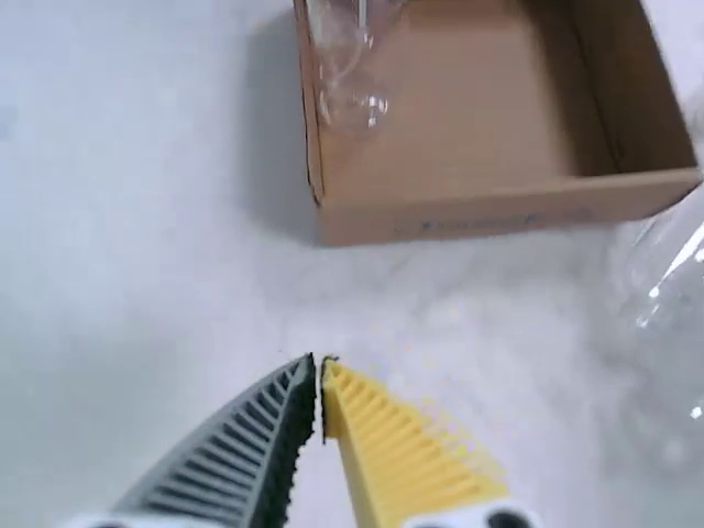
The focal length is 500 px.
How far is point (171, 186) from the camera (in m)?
0.295
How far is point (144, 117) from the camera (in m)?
0.310
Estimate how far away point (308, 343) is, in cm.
26.5
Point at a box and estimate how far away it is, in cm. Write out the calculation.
Position in the image: (473, 215)
Opposite edges: (305, 124), (676, 96)
Apparent size = √((676 − 305)² + (124 − 96)²) = 372 px
Real size ≈ 18.6 cm
Depth = focal length × real size ÷ apparent size = 500 × 18.6 ÷ 372 = 25.0 cm
